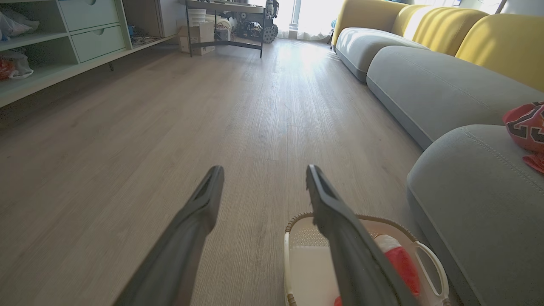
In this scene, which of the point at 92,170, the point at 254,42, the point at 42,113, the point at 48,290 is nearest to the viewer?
the point at 48,290

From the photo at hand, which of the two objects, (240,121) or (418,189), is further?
(240,121)

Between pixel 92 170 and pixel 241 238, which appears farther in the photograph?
pixel 92 170

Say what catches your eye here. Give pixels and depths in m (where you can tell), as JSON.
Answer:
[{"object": "basket", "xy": [434, 263], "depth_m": 0.397}, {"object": "shorts", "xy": [401, 265]}]

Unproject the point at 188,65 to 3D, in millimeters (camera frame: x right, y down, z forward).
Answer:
(-745, -747, 1885)

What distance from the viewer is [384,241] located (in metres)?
0.454

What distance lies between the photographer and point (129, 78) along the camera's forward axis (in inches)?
58.90

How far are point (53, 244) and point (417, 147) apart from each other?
1.479m

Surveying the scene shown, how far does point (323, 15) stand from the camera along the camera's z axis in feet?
11.612

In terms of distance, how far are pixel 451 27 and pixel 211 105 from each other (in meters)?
1.982

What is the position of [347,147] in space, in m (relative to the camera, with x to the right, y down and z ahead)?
(0.376, 0.003, 1.010)

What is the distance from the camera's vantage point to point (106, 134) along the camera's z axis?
3.051 ft

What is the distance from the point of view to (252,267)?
524mm

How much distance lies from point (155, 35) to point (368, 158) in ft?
6.657

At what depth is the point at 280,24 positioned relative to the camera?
3.681 meters

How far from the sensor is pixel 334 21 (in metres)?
3.523

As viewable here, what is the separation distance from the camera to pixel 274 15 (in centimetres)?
307.1

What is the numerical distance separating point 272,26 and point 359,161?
290.7 cm
